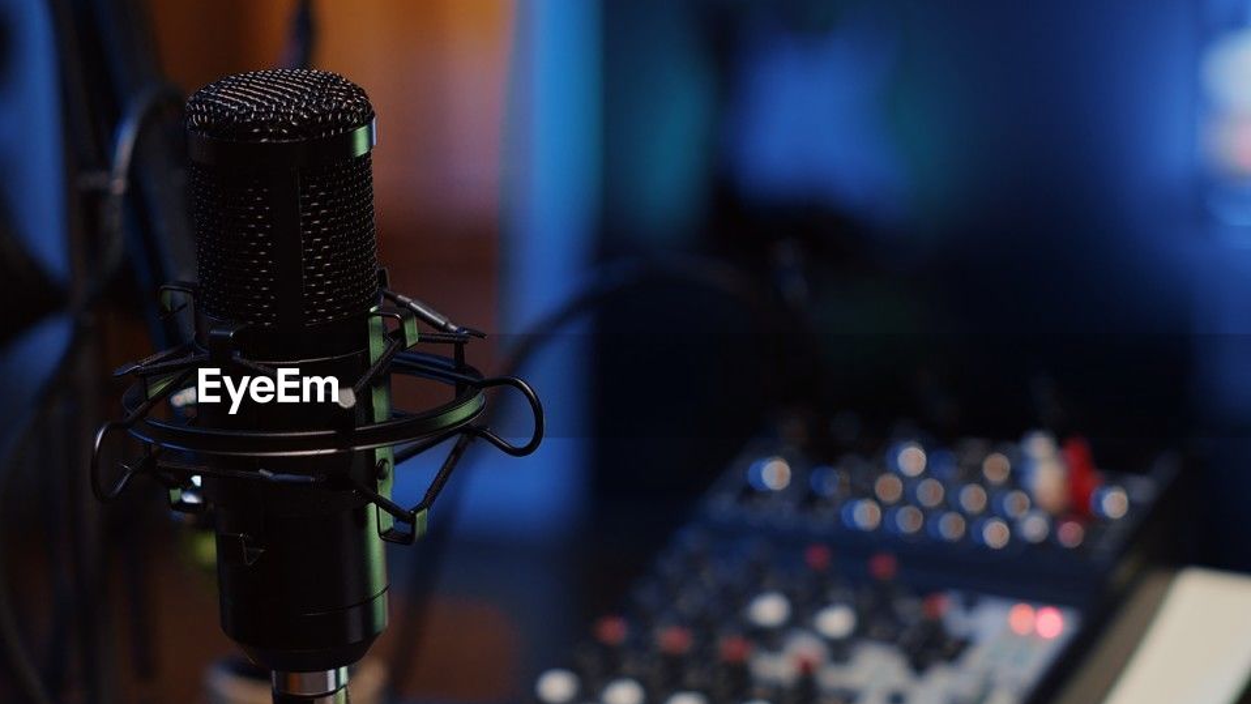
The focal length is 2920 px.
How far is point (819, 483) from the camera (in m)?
1.279
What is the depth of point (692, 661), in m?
1.134
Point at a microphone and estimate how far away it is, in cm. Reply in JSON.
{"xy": [300, 404], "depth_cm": 72.6}
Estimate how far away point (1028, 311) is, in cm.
144.3
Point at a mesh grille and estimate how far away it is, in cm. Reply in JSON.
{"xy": [278, 106], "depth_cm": 71.9}
